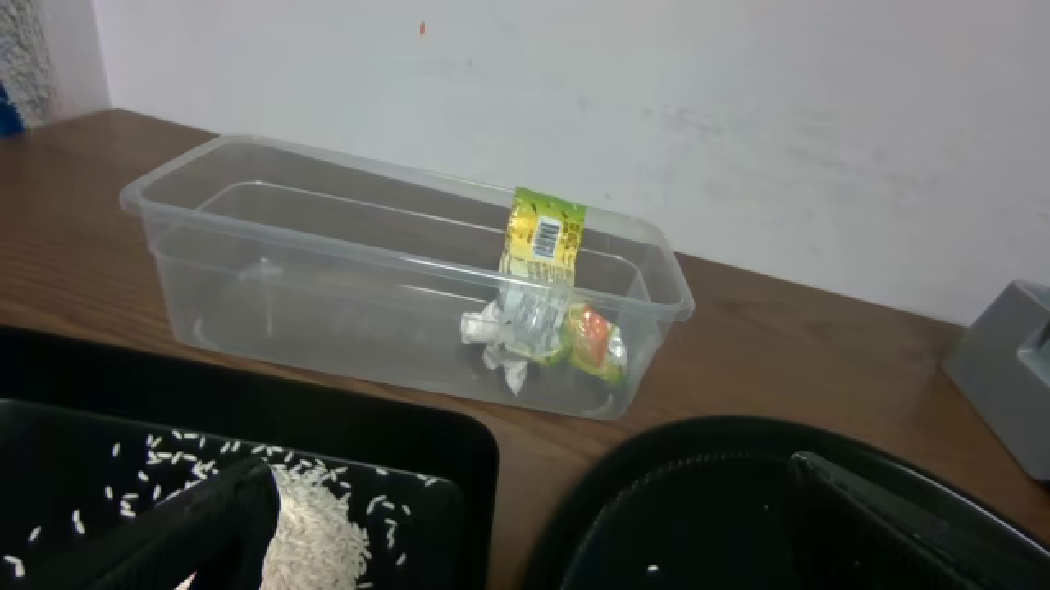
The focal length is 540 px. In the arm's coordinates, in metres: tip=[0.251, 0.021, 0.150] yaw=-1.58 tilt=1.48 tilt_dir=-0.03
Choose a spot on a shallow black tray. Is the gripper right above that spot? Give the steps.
Shallow black tray: at (92, 395)
Going straight down, the gripper lands: below the picture
Gap right in the picture ≈ -0.189 m
Gap up in the picture ≈ 0.137 m
Picture right, in the arm's axes = (cos(yaw), sin(yaw)) = (cos(-1.58), sin(-1.58)) = (-0.009, -1.000)
Picture up, in the arm's axes = (-sin(yaw), cos(yaw)) = (1.000, -0.009)
Move = gap right × picture right + gap up × picture up = -0.189 × (-0.009, -1.000) + 0.137 × (1.000, -0.009) = (0.139, 0.188) m
Target = tip + move = (0.251, 0.021) + (0.139, 0.188) = (0.390, 0.209) m
Distance to move = √(0.139² + 0.188²) = 0.234 m
Lined up (within 0.02 m)? 0.234 ≥ 0.02, so no
